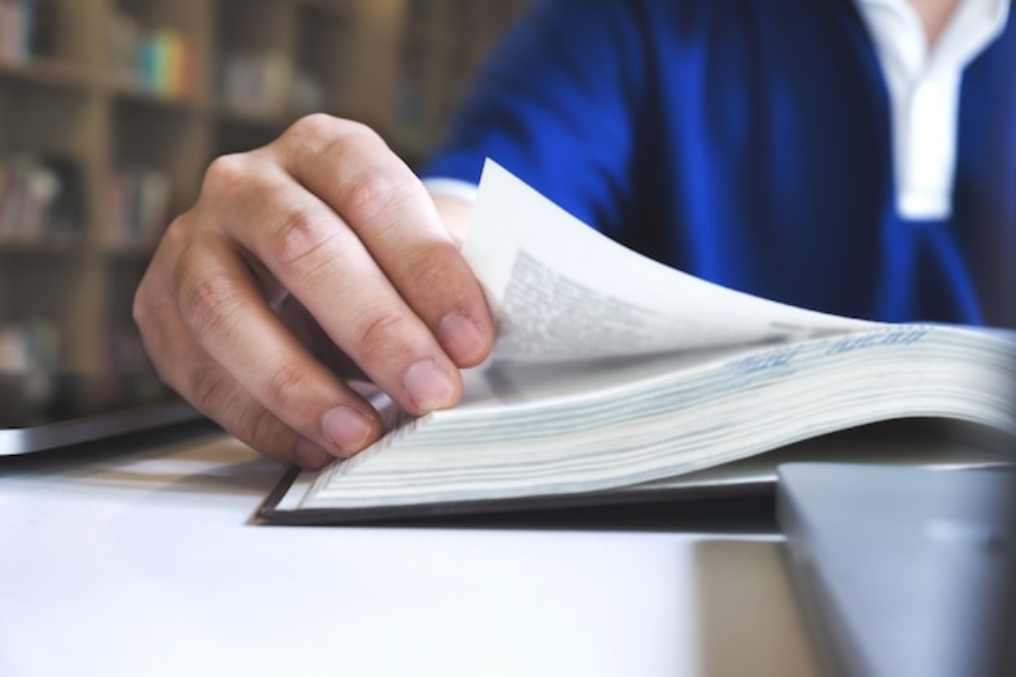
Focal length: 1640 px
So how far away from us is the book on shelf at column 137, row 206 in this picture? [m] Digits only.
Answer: 4.49
